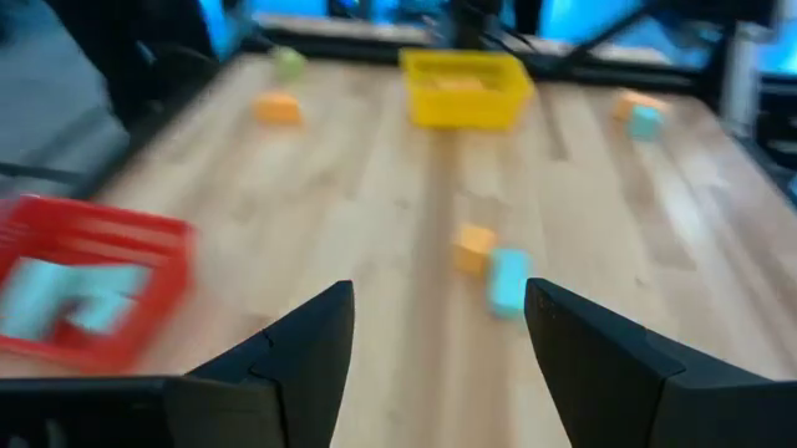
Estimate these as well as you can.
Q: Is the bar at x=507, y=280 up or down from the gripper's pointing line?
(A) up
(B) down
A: (B) down
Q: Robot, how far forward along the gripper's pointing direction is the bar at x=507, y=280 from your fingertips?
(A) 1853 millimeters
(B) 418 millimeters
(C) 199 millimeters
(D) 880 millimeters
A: (C) 199 millimeters
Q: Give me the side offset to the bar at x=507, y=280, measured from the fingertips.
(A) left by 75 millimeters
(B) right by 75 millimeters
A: (B) right by 75 millimeters
